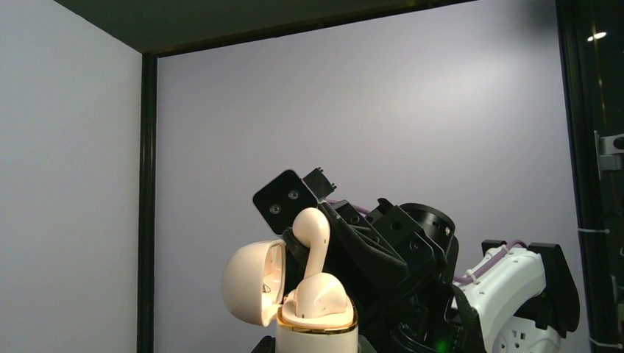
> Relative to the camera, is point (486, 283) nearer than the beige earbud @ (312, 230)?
Nope.
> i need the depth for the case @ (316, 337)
103 millimetres.
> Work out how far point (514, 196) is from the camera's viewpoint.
652 millimetres.
